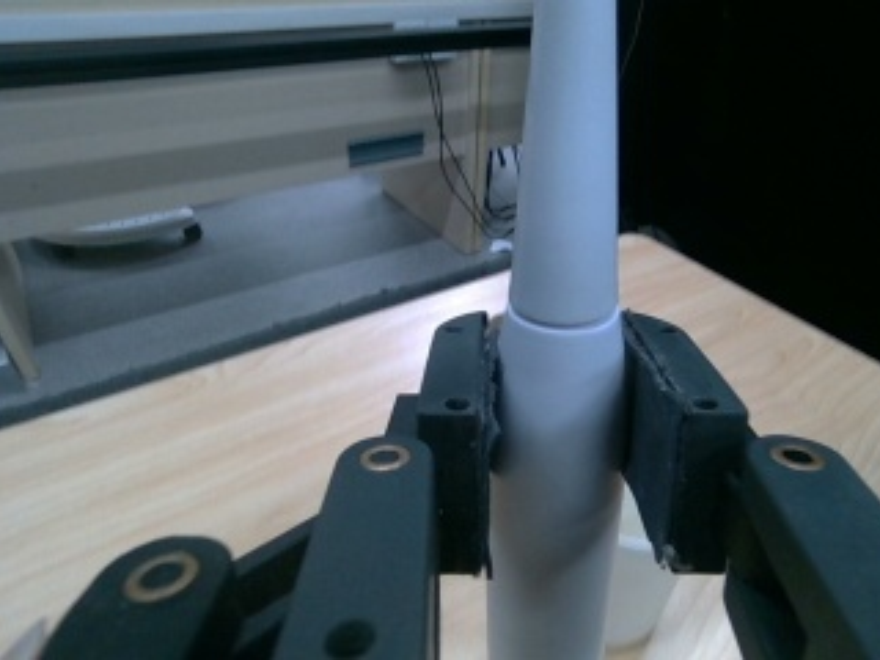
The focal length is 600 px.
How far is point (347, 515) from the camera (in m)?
0.06
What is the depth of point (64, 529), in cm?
35.2
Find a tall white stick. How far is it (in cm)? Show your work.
Position in the image: (554, 471)
Edge pixels: (505, 328), (620, 332)
Apparent size = √((620 - 505)² + (332 - 328)²) = 115 px
Actual size ≈ 1.8 cm
Depth = focal length × actual size / apparent size = 600 × 1.8 / 115 = 9.4 cm
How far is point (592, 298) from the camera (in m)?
0.09
